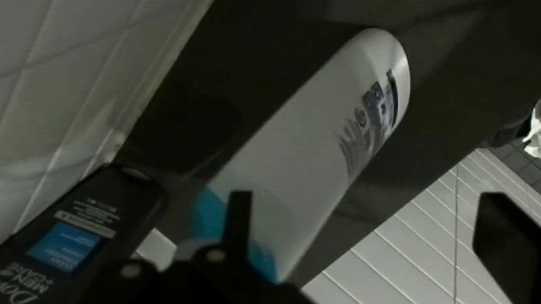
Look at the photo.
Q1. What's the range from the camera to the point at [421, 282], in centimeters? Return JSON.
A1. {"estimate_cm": 70.0}

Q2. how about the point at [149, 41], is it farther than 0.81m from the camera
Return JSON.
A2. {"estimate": false}

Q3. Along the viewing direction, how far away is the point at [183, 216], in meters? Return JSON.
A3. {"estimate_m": 0.479}

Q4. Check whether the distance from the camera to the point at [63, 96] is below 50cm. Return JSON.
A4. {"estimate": true}

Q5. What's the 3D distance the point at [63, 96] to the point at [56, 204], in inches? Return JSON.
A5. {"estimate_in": 6.6}

